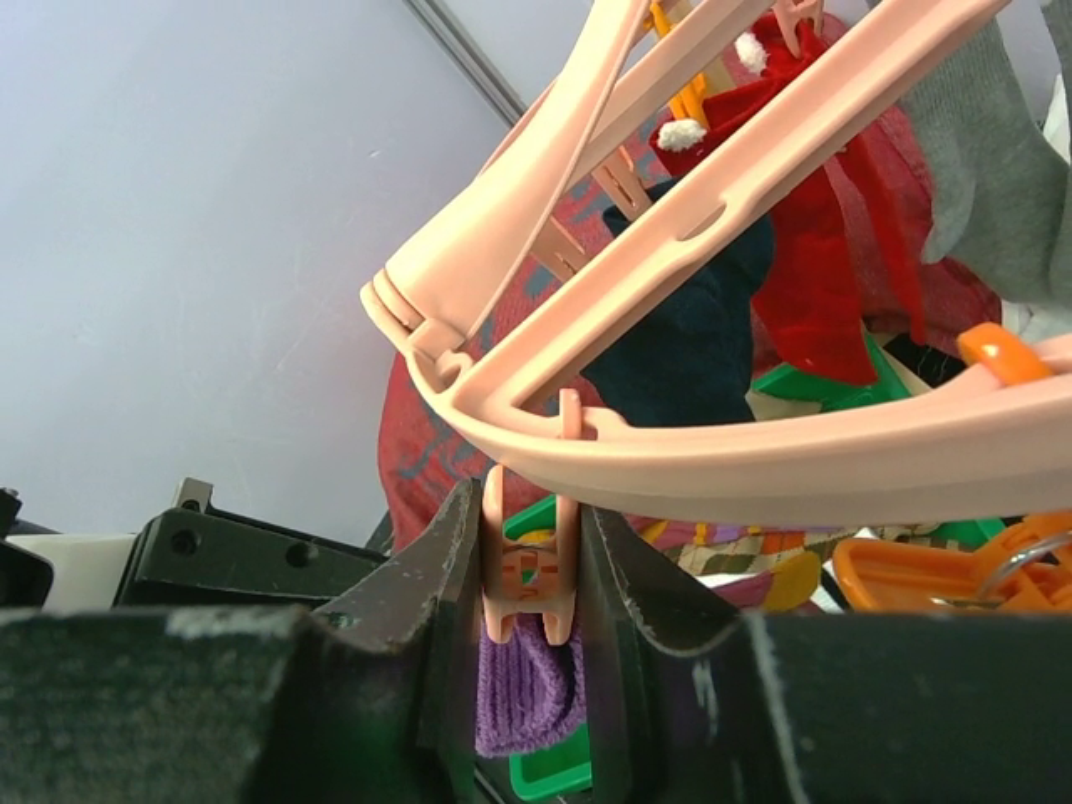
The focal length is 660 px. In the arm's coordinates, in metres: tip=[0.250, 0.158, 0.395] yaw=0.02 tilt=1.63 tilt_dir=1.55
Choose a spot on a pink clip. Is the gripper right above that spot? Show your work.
Pink clip: pixel (533, 561)
Going straight down, the gripper lands at: (534, 494)
Gap right in the picture ~ 0.007 m
Gap up in the picture ~ -0.024 m
Picture right, in the arm's axes = (cos(yaw), sin(yaw)) = (cos(0.02), sin(0.02)) = (1.000, 0.020)
Picture up, in the arm's axes = (-sin(yaw), cos(yaw)) = (-0.020, 1.000)
Move = gap right * picture right + gap up * picture up = 0.007 * (1.000, 0.020) + (-0.024) * (-0.020, 1.000) = (0.007, -0.024) m
New position = tip + move = (0.250, 0.158) + (0.007, -0.024) = (0.257, 0.134) m
Length of the move = sqrt(0.007**2 + (-0.024)**2) = 0.025 m
Lined up (within 0.02 m)? 0.025 >= 0.02, so no
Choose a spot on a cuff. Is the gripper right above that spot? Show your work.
Cuff: pixel (528, 694)
Going straight down, the gripper lands at: (534, 494)
Gap right in the picture ~ -0.025 m
Gap up in the picture ~ -0.031 m
Picture right, in the arm's axes = (cos(yaw), sin(yaw)) = (cos(0.02), sin(0.02)) = (1.000, 0.020)
Picture up, in the arm's axes = (-sin(yaw), cos(yaw)) = (-0.020, 1.000)
Move = gap right * picture right + gap up * picture up = -0.025 * (1.000, 0.020) + (-0.031) * (-0.020, 1.000) = (-0.024, -0.032) m
New position = tip + move = (0.250, 0.158) + (-0.024, -0.032) = (0.226, 0.126) m
Length of the move = sqrt((-0.024)**2 + (-0.032)**2) = 0.040 m
Lined up (within 0.02 m)? 0.040 >= 0.02, so no
